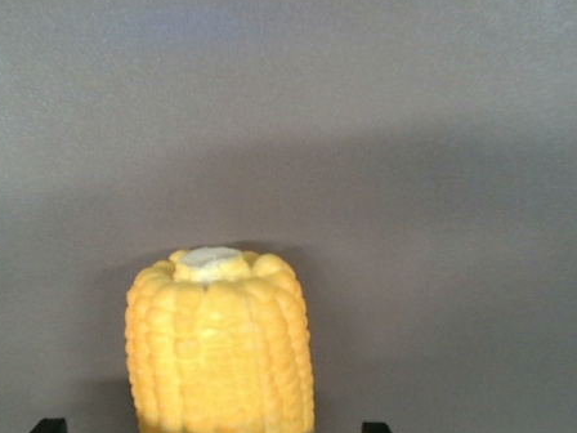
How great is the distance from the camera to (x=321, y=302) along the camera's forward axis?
0.533 ft

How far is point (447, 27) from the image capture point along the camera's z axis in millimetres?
150

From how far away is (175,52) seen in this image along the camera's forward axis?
5.70 inches

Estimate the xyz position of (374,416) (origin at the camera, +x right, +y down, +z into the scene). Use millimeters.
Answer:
(30, 70, 172)

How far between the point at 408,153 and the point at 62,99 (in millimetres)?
105

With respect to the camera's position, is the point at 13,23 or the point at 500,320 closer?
the point at 13,23

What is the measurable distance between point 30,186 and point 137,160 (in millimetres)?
34

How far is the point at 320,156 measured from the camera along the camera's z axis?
15.4 centimetres

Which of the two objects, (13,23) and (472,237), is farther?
(472,237)

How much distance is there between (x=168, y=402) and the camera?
121mm

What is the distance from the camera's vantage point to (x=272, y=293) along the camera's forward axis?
128 millimetres

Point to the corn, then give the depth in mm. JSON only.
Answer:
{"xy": [220, 392], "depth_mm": 120}

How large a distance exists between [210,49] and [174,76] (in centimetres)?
1.3

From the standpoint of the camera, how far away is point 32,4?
139 mm

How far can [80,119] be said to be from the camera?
0.146 m

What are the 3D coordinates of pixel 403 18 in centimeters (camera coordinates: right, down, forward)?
(3.2, -5.6, 14.8)

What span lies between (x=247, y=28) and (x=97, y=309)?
9.9 centimetres
